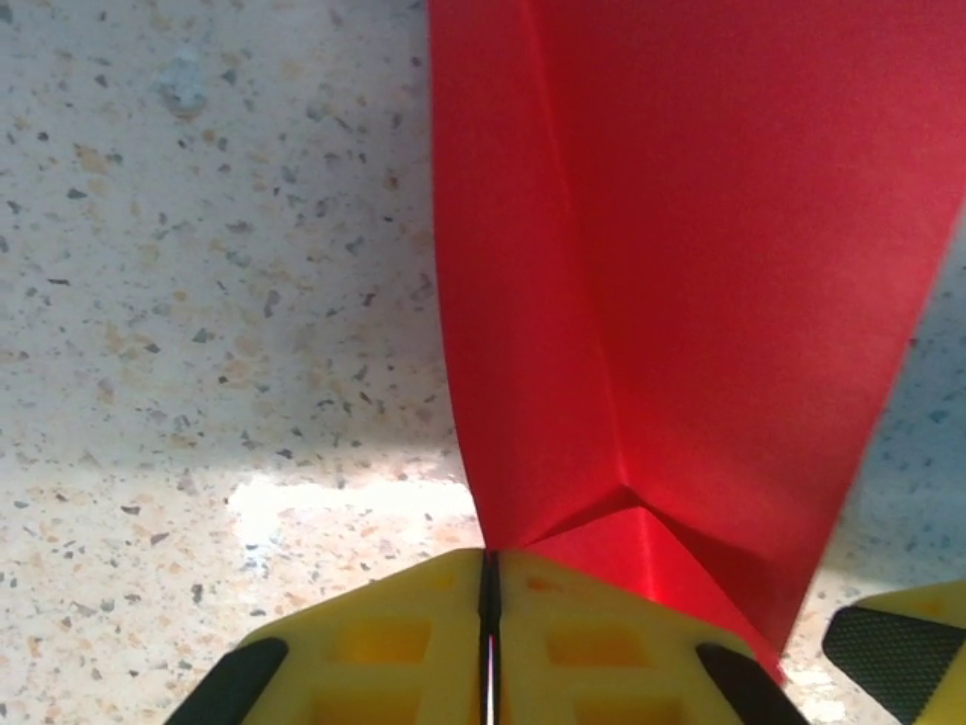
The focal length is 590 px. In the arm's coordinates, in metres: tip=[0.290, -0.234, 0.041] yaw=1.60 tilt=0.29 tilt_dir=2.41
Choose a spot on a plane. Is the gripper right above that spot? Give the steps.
Plane: at (679, 272)
Where the gripper would land: (471, 517)
Error right in the picture ≈ 0.038 m
Error up in the picture ≈ 0.045 m
Picture right, in the arm's axes = (cos(yaw), sin(yaw)) = (cos(1.60), sin(1.60)) = (-0.029, 1.000)
Picture up, in the arm's axes = (-sin(yaw), cos(yaw)) = (-1.000, -0.029)
Move = error right * picture right + error up * picture up = 0.038 * (-0.029, 1.000) + 0.045 * (-1.000, -0.029) = (-0.046, 0.037) m
Goal = tip + move = (0.290, -0.234) + (-0.046, 0.037) = (0.244, -0.197) m
Distance to move = sqrt((-0.046)^2 + 0.037^2) = 0.059 m
Lined up (within 0.02 m)? 0.059 >= 0.02, so no
